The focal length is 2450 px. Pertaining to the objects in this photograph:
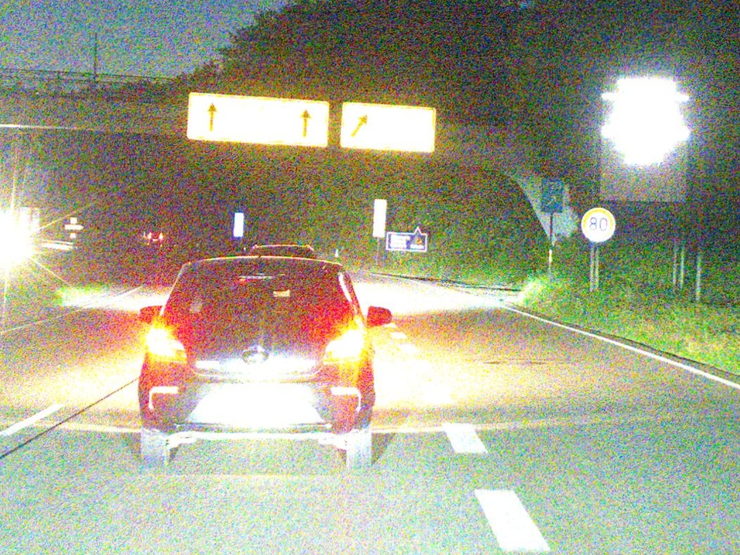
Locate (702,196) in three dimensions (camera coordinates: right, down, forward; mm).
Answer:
(7441, -1804, 54621)

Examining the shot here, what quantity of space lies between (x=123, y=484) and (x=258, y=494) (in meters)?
1.03

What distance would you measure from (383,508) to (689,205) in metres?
40.4

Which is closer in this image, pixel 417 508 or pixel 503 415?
pixel 417 508

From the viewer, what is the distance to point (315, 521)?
558 inches

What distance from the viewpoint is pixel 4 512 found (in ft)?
47.9

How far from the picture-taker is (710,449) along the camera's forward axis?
1943cm

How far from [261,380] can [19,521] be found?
6.58ft

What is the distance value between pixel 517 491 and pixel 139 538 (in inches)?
137

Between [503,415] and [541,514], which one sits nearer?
[541,514]

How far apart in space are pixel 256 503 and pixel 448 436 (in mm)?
5655

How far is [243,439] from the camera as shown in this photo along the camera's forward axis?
15473 mm

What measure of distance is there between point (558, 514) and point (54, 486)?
11.7 ft

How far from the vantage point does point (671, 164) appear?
54685 millimetres

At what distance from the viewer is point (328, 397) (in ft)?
51.0

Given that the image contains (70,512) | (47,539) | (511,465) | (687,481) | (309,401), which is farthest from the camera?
(511,465)

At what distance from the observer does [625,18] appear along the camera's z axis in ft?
196

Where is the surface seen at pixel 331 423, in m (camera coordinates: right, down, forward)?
(-0.25, 0.91, 15.48)

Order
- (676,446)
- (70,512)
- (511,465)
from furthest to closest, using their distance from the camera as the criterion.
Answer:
(676,446)
(511,465)
(70,512)

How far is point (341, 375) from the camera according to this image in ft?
51.2

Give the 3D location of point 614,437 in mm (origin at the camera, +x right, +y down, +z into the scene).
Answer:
(2067, 1345, 20624)

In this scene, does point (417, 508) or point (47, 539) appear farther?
point (417, 508)

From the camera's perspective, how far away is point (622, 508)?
15012 mm
